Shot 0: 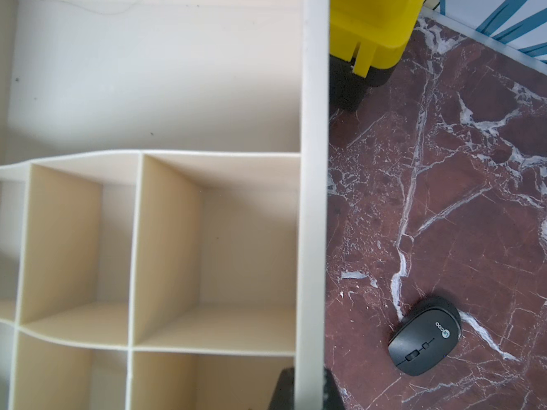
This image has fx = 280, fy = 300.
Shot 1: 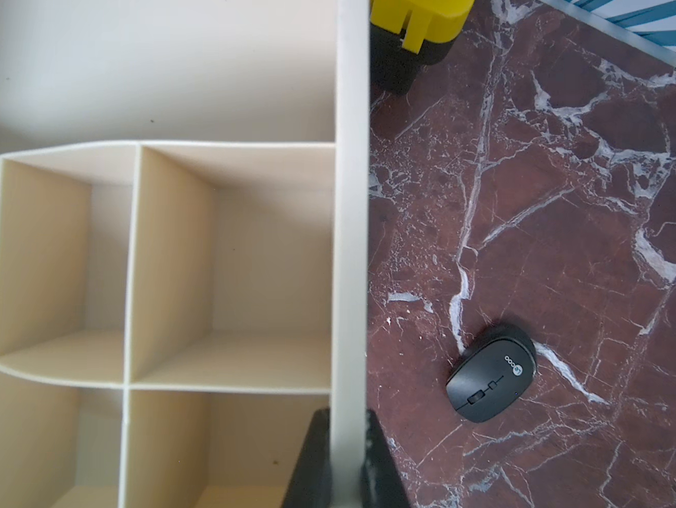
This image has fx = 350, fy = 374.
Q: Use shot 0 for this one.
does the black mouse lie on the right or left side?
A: right
